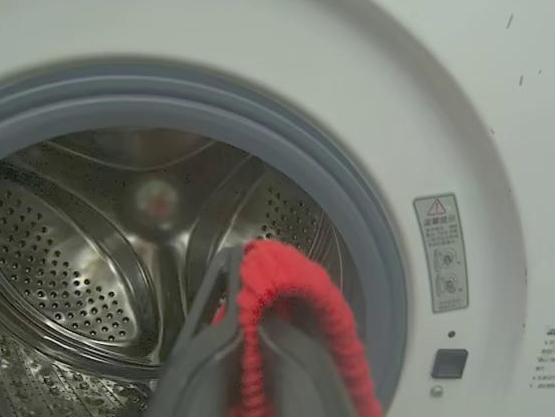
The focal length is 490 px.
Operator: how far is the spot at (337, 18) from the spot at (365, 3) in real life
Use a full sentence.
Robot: The direct distance between the spot at (365, 3) and the spot at (337, 18) works out to 1.6 centimeters.
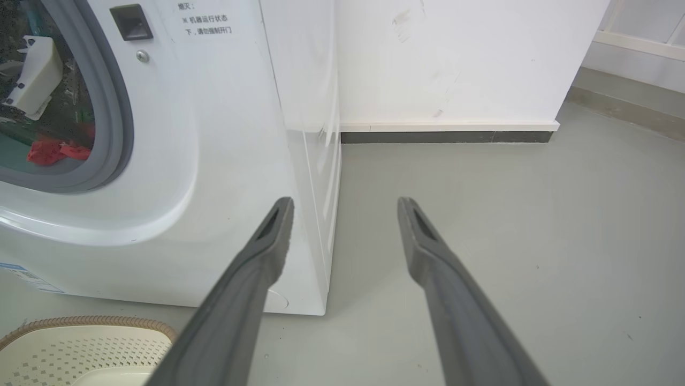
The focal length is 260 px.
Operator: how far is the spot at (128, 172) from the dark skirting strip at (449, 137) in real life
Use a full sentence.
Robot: The direct distance between the dark skirting strip at (449, 137) and the spot at (128, 172) works out to 84.2 centimeters.
